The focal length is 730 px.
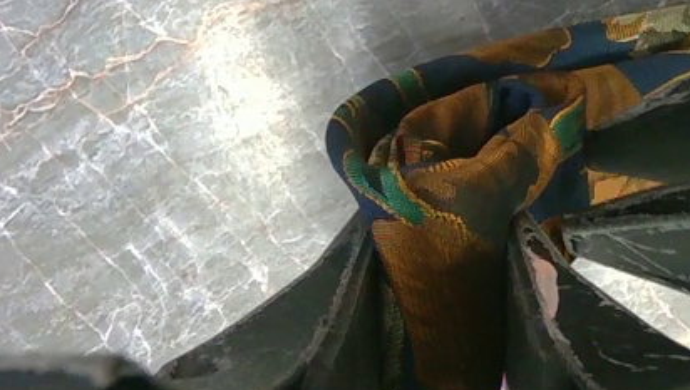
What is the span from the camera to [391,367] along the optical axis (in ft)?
0.40

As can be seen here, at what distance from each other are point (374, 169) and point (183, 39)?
10.5 centimetres

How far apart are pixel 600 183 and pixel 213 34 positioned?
10.8cm

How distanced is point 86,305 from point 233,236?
4.8 centimetres

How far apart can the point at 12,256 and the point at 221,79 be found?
80 mm

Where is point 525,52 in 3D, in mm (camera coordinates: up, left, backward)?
(35, -45, -175)

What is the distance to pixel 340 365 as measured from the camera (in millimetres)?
82

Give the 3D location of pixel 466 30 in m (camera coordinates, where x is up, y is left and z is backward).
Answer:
(0.045, -0.033, -0.193)

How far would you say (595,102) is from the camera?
16.8cm

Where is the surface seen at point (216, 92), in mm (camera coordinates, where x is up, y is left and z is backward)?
(28, 34, -202)

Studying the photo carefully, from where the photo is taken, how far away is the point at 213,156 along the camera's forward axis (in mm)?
208

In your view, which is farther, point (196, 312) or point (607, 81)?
point (196, 312)

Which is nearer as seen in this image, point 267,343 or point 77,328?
point 267,343

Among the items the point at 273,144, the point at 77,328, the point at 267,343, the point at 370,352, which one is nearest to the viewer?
the point at 267,343

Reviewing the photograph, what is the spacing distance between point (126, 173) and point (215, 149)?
2.6 cm

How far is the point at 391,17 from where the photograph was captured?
193mm

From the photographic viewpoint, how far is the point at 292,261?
218mm

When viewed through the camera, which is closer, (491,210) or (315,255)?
(491,210)

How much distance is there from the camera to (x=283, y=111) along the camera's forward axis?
203mm

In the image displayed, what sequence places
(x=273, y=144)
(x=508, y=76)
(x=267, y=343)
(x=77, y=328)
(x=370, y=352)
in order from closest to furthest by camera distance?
(x=267, y=343)
(x=370, y=352)
(x=508, y=76)
(x=273, y=144)
(x=77, y=328)

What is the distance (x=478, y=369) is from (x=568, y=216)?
47 millimetres

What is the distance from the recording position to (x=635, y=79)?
0.18 metres

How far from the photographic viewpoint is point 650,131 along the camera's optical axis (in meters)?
0.14
